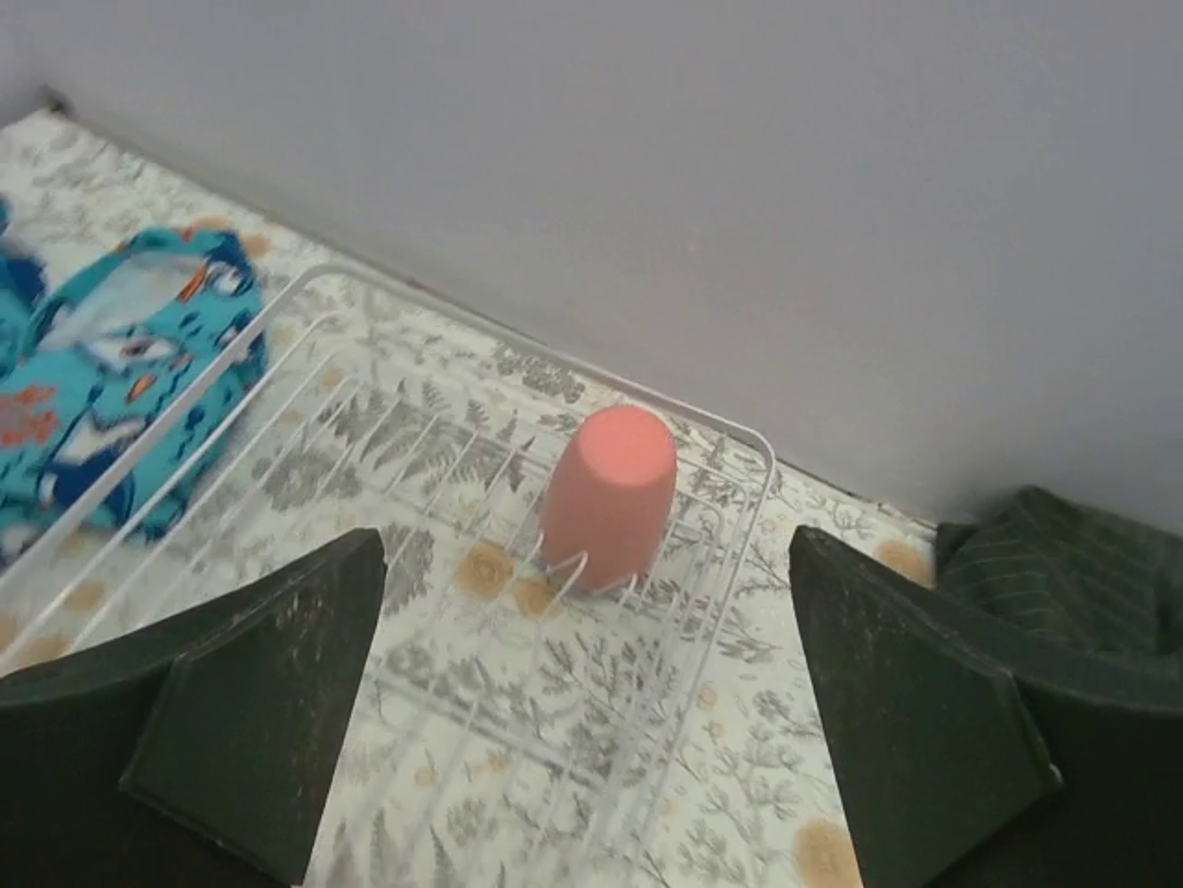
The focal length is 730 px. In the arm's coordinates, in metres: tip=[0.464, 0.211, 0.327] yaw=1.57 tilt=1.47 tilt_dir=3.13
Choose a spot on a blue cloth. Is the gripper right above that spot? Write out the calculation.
Blue cloth: at (87, 380)
Spot straight below the gripper: (516, 795)
Gap right in the picture: about -0.281 m
Gap up in the picture: about 0.216 m
Picture right, in the arm's axes = (cos(yaw), sin(yaw)) = (cos(1.57), sin(1.57)) = (0.001, 1.000)
Picture up, in the arm's axes = (-sin(yaw), cos(yaw)) = (-1.000, 0.001)
Move = gap right * picture right + gap up * picture up = -0.281 * (0.001, 1.000) + 0.216 * (-1.000, 0.001) = (-0.216, -0.281) m
Target = tip + move = (0.464, 0.211) + (-0.216, -0.281) = (0.248, -0.070) m
Length of the move = sqrt((-0.216)^2 + (-0.281)^2) = 0.354 m
Lined up (within 0.02 m)? 0.354 >= 0.02, so no
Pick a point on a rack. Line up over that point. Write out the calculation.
Rack: at (503, 666)
Spot straight below the gripper: (516, 795)
Gap right in the picture: about -0.012 m
Gap up in the picture: about 0.071 m
Picture right, in the arm's axes = (cos(yaw), sin(yaw)) = (cos(1.57), sin(1.57)) = (0.001, 1.000)
Picture up, in the arm's axes = (-sin(yaw), cos(yaw)) = (-1.000, 0.001)
Move = gap right * picture right + gap up * picture up = -0.012 * (0.001, 1.000) + 0.071 * (-1.000, 0.001) = (-0.071, -0.012) m
Target = tip + move = (0.464, 0.211) + (-0.071, -0.012) = (0.393, 0.199) m
Length of the move = sqrt((-0.071)^2 + (-0.012)^2) = 0.072 m
Lined up to begin with (within 0.02 m)? 0.072 >= 0.02, so no
